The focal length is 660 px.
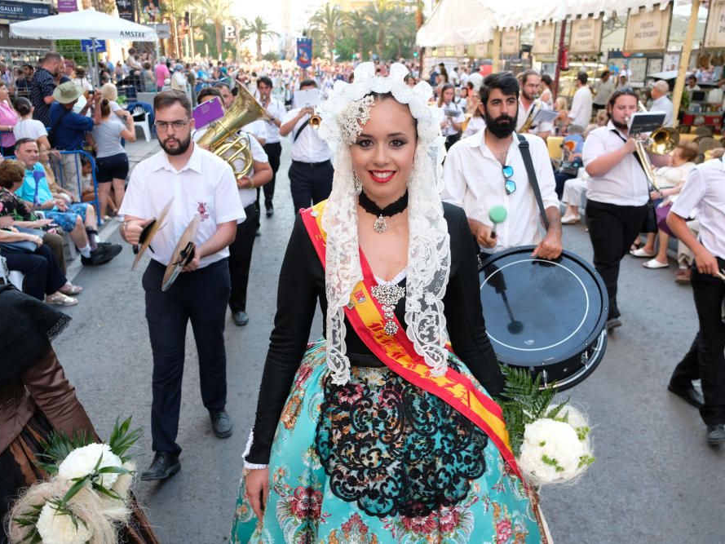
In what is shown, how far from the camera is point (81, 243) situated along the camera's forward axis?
317 inches

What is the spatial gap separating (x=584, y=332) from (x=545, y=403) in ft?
3.43

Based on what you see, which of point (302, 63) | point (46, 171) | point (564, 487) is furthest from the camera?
point (302, 63)

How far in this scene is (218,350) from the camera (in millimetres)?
4101

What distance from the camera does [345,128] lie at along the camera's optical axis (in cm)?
207

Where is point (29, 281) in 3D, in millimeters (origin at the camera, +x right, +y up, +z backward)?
(-3188, -94, -6395)

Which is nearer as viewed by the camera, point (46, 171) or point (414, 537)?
point (414, 537)

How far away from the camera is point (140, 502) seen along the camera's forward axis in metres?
3.65

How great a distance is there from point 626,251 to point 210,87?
417 cm

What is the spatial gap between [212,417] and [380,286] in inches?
106

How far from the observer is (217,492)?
3.76 metres

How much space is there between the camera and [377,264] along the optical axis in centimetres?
216

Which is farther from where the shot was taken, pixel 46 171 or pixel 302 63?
pixel 302 63

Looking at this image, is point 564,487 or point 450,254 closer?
point 450,254

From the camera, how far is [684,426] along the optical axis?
4.39 metres

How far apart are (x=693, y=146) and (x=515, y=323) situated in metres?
6.85

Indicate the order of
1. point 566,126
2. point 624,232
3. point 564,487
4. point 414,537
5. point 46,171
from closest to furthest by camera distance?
point 414,537, point 564,487, point 624,232, point 46,171, point 566,126

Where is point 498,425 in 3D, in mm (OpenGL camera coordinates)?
(440, -495, -2124)

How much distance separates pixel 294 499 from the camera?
2030mm

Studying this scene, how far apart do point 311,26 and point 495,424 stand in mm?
78720

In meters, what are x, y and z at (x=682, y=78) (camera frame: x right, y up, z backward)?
(5.07, 3.07, -10.37)

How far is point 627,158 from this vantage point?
17.8 feet

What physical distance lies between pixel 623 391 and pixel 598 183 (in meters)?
1.78
